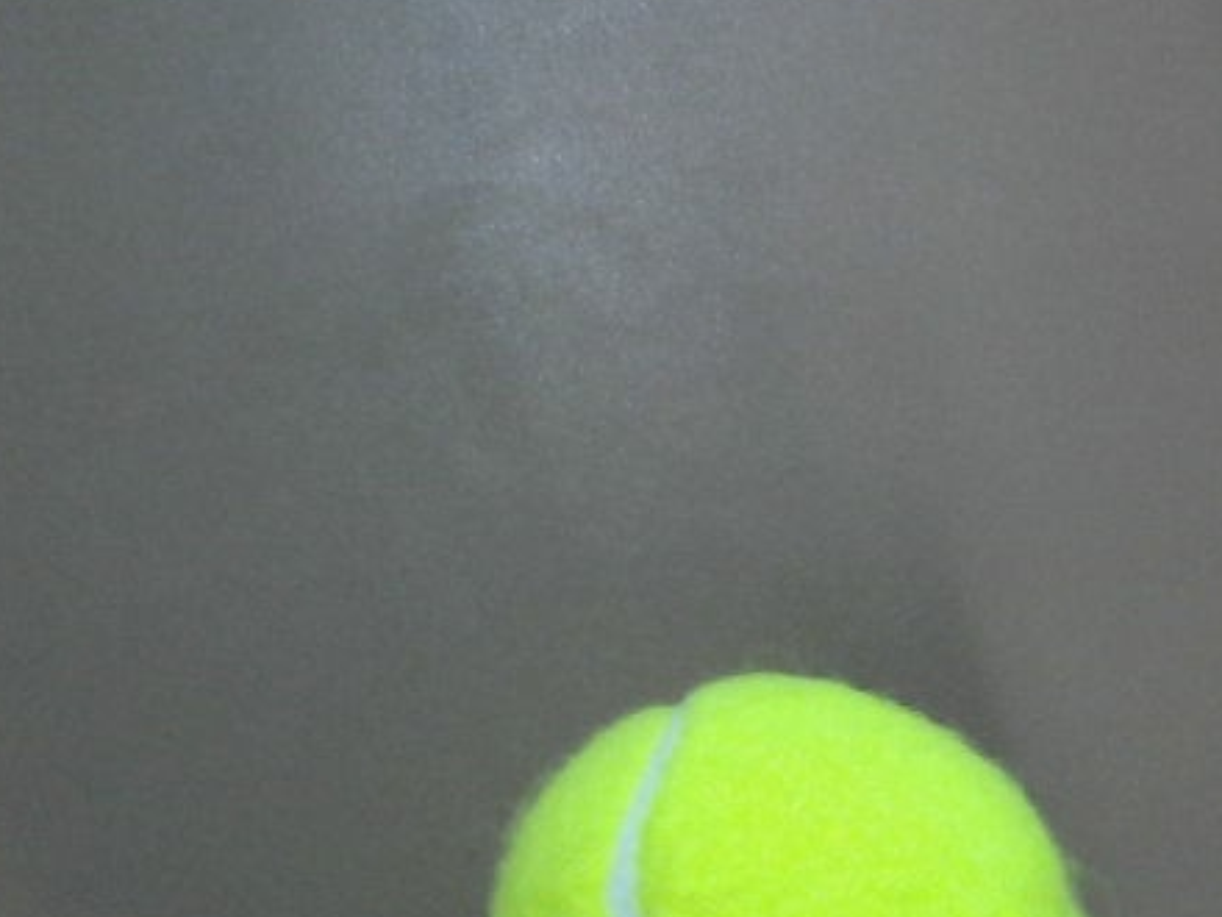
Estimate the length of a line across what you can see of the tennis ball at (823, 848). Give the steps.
Physical size ≈ 6.1 cm
Opposite edges: (509, 848), (1056, 848)
Size in pixels = 1056 - 509 = 547 px
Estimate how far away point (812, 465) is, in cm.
20.0
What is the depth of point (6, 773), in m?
0.175
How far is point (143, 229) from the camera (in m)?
0.199
